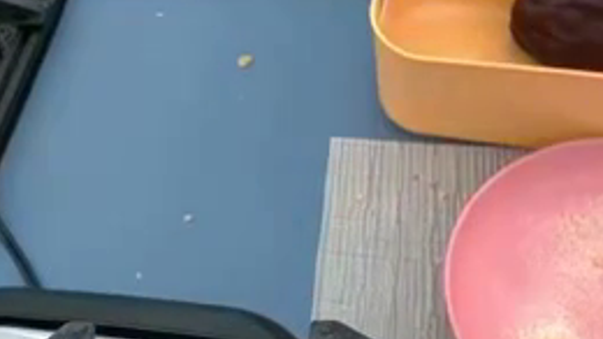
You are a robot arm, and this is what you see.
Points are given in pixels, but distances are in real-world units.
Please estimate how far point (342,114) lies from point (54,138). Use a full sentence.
The straight-line distance between point (342,114) and point (54,138) is 0.188 m.
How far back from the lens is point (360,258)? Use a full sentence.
In camera coordinates, point (360,258) has a depth of 0.428 m.
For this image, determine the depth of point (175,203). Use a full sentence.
Point (175,203) appears at a camera distance of 0.455 m.
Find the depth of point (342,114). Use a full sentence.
From where the picture was taken, point (342,114) is about 0.496 m away.
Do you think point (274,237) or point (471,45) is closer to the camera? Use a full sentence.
Of the two, point (274,237) and point (471,45), the one nearest the camera is point (274,237).
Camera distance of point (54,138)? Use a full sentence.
Measured from the camera, point (54,138) is 0.484 m away.
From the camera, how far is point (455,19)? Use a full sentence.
The depth of point (455,19) is 0.537 m.
